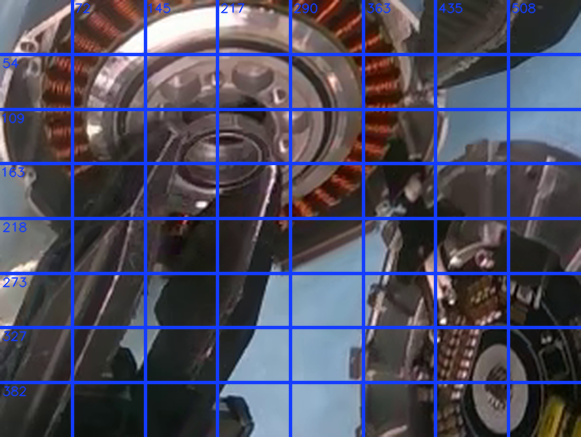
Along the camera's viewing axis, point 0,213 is 19.8 cm out.
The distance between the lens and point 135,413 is 17.3 cm.
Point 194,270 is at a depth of 16.7 cm.
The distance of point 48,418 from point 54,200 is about 4.4 cm.
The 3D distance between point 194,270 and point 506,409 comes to 6.8 cm.
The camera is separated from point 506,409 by 14.5 cm.
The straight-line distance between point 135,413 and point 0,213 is 6.6 cm.
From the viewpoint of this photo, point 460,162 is 15.6 cm away.
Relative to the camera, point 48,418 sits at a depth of 15.2 cm.
